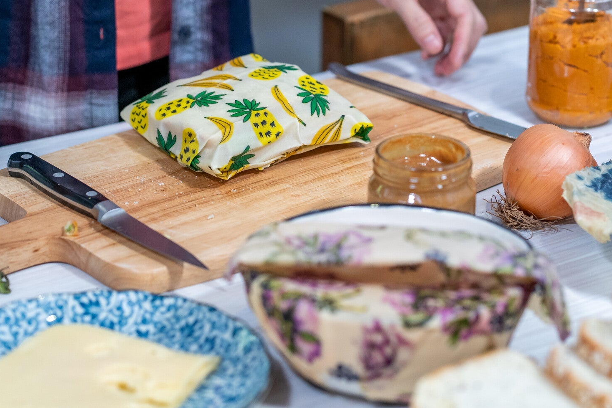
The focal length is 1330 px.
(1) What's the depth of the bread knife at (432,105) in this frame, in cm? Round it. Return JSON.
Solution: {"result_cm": 106}
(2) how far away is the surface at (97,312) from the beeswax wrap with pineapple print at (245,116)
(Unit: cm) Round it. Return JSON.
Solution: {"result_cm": 23}
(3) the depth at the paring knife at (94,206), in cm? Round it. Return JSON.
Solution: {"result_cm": 89}
